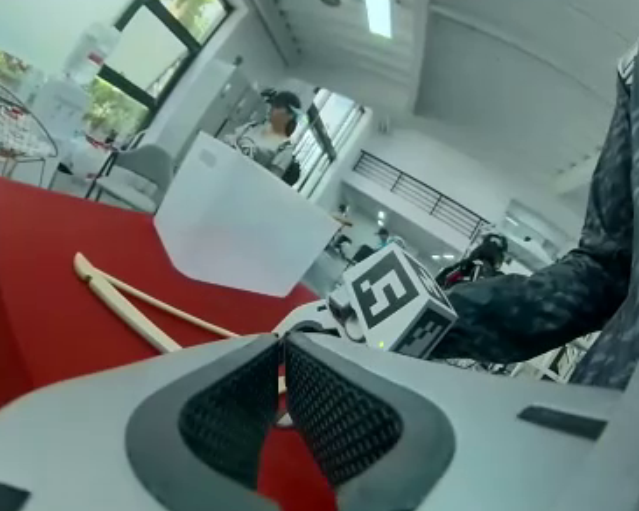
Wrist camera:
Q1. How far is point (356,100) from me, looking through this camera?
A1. The depth is 307 cm.

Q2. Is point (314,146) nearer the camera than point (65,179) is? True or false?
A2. False

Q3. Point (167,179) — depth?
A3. It's roughly 178 cm from the lens.

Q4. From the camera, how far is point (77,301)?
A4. 23 cm from the camera.

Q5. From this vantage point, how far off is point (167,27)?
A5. I'd estimate 181 cm.

